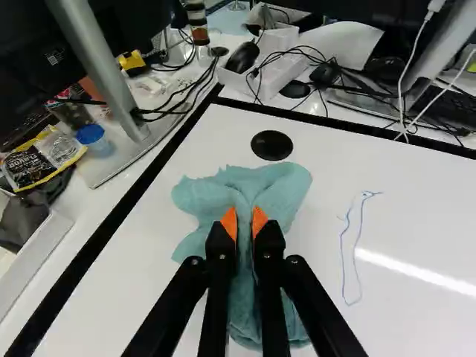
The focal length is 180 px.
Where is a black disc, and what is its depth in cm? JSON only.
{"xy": [271, 145], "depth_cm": 37.3}
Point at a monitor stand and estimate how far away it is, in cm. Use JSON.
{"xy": [104, 75], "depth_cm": 31.1}
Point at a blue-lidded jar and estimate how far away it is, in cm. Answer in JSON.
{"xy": [91, 137], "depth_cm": 40.4}
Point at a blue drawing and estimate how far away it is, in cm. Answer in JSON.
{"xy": [342, 256], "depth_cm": 25.5}
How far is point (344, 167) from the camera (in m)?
0.34
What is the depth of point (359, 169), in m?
0.34
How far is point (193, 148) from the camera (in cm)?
37.1
